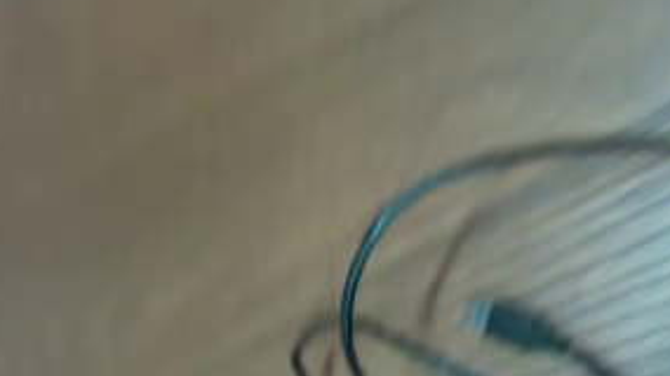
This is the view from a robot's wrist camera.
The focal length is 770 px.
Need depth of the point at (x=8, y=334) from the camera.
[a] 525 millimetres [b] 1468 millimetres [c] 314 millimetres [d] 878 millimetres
[a] 525 millimetres

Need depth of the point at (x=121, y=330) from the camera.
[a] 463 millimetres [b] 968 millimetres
[a] 463 millimetres

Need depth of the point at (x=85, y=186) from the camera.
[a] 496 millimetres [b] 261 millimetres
[a] 496 millimetres

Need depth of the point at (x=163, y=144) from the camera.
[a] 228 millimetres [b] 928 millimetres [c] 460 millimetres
[c] 460 millimetres

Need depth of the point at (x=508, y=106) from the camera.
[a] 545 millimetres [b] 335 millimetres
[b] 335 millimetres

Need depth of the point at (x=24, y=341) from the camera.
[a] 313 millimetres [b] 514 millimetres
[b] 514 millimetres

